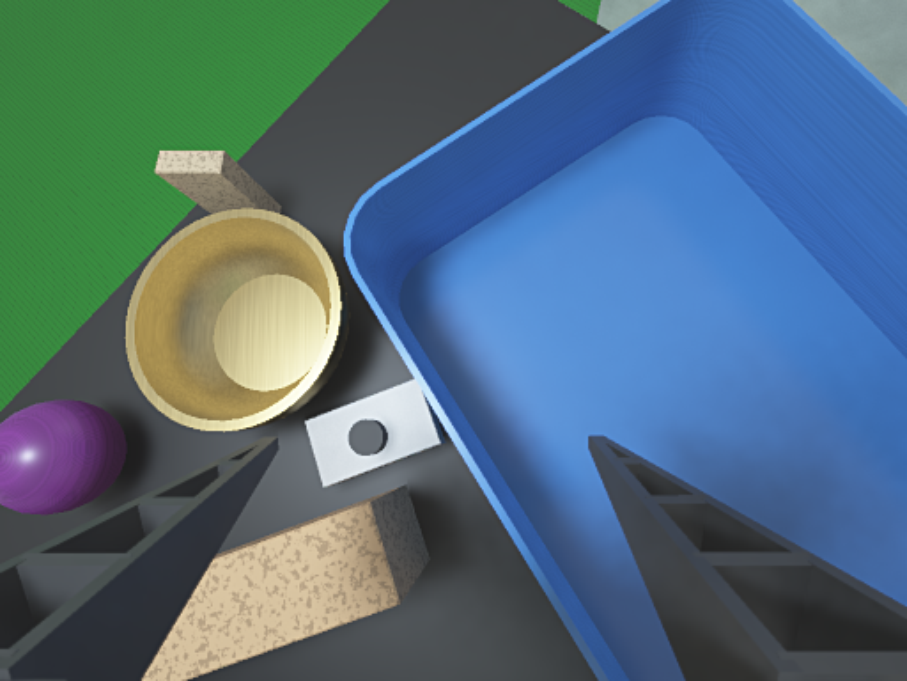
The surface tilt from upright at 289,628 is 90°.
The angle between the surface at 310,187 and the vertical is 90°.
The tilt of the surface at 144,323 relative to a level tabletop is 86°.
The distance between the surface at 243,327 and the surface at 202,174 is 3.3 inches.
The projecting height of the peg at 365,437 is 0.4 inches.
